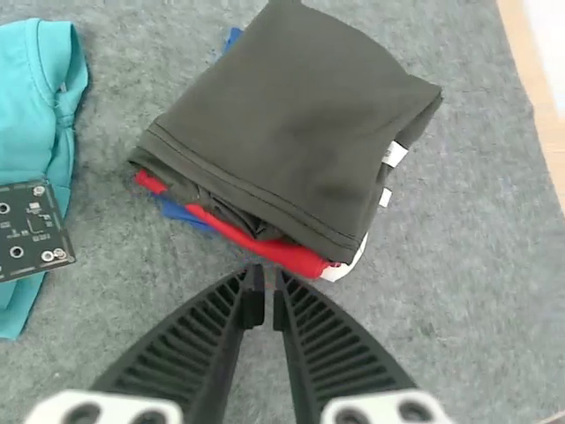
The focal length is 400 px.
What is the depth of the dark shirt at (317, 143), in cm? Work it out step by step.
Physical size ≈ 14.1 cm
Edges: (199, 76), (383, 180)
Size in pixels = √((383 − 199)² + (180 − 76)²) = 211 px
Depth = focal length × physical size ÷ size in pixels = 400 × 14.1 ÷ 211 = 26.7 cm
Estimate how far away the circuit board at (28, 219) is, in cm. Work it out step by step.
Physical size ≈ 3.7 cm
Edges: (22, 183), (38, 271)
Size in pixels = √((38 − 22)² + (271 − 183)²) = 89 px
Depth = focal length × physical size ÷ size in pixels = 400 × 3.7 ÷ 89 = 16.6 cm
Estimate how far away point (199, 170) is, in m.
0.254
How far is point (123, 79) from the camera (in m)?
0.311
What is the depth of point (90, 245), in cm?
27.9
